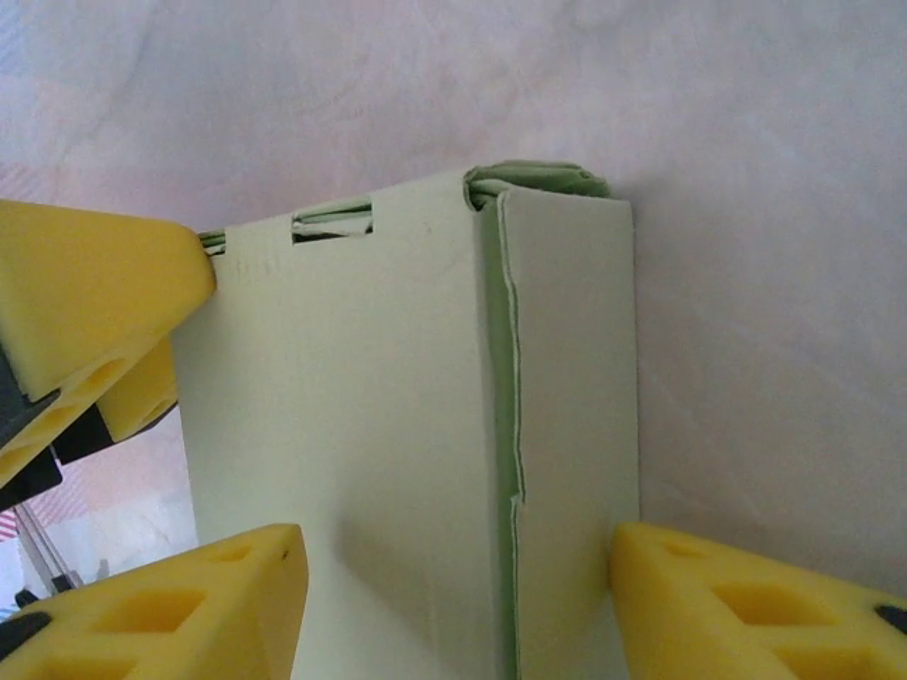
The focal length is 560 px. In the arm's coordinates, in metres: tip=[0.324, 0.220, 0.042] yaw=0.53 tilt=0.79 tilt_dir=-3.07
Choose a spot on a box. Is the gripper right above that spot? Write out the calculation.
Box: pixel (356, 427)
Spot straight below the gripper: (455, 551)
Offset right in the picture ≈ -0.009 m
Offset up in the picture ≈ 0.023 m
Picture right, in the arm's axes = (cos(yaw), sin(yaw)) = (cos(0.53), sin(0.53)) = (0.863, 0.506)
Picture up, in the arm's axes = (-sin(yaw), cos(yaw)) = (-0.506, 0.863)
Move = offset right × picture right + offset up × picture up = -0.009 × (0.863, 0.506) + 0.023 × (-0.506, 0.863) = (-0.019, 0.015) m
Goal = tip + move = (0.324, 0.220) + (-0.019, 0.015) = (0.305, 0.235) m
Distance to move = √((-0.019)² + 0.015²) = 0.024 m
Lined up (within 0.02 m)? 0.024 ≥ 0.02, so no
